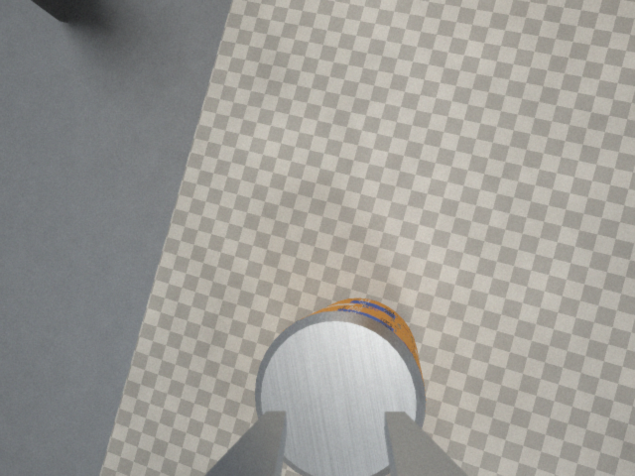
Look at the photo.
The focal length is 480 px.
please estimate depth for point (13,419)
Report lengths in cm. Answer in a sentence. The depth of point (13,419) is 139.6 cm.
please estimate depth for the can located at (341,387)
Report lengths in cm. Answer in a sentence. The depth of the can located at (341,387) is 20.0 cm.
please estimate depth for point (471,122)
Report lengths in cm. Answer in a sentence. The depth of point (471,122) is 30.6 cm.
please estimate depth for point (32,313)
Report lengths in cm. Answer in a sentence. The depth of point (32,313) is 140.9 cm.
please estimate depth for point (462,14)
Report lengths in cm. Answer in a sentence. The depth of point (462,14) is 31.2 cm.
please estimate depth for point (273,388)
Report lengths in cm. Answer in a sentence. The depth of point (273,388) is 20.5 cm.
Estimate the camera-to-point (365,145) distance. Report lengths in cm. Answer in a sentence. From the viewpoint of this photo, point (365,145) is 31.7 cm away.
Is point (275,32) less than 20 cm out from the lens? No.
